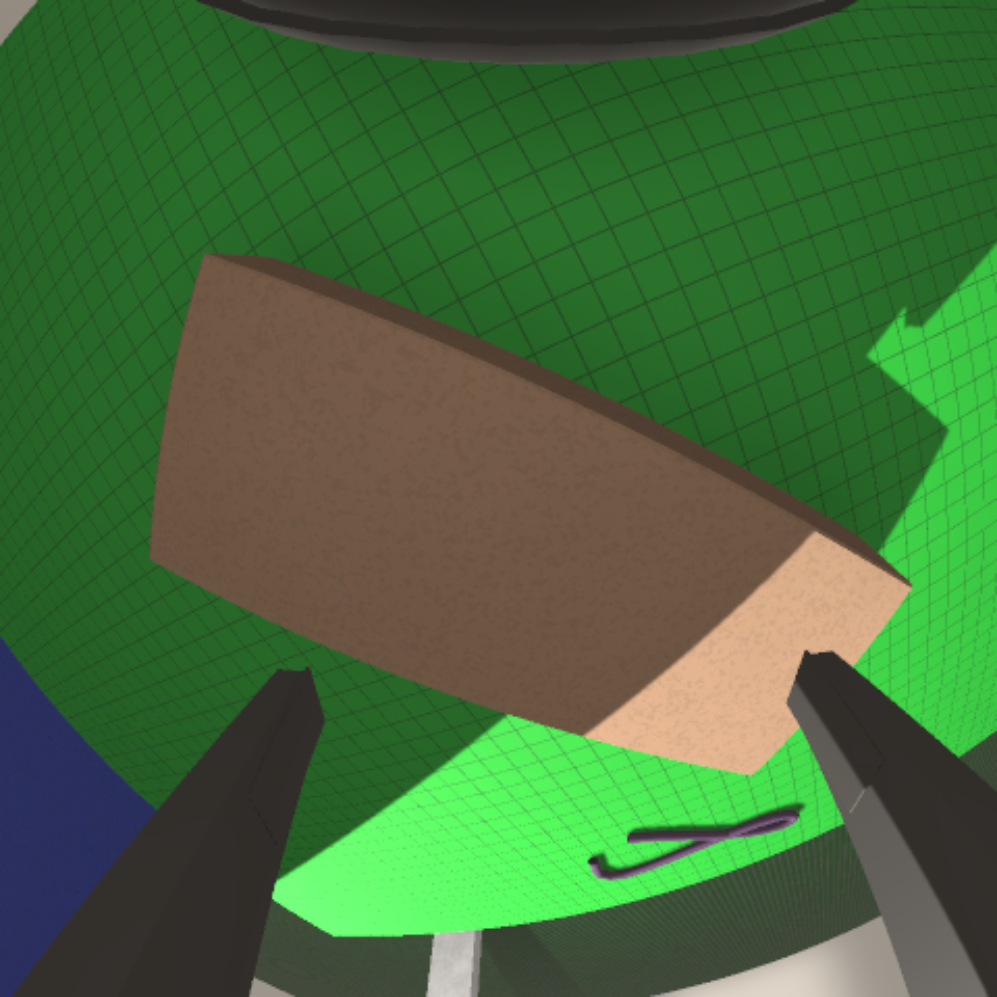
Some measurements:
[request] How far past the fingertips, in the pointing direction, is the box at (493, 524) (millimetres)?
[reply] Around 31 mm forward.
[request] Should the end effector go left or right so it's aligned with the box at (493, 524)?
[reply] The answer is left.
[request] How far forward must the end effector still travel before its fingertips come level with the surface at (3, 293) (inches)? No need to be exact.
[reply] 3 in.
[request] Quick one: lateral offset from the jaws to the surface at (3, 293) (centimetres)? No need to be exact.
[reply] It comes to 20 cm to the left.
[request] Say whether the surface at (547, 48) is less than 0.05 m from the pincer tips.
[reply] No
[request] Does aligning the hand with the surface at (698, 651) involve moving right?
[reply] Yes
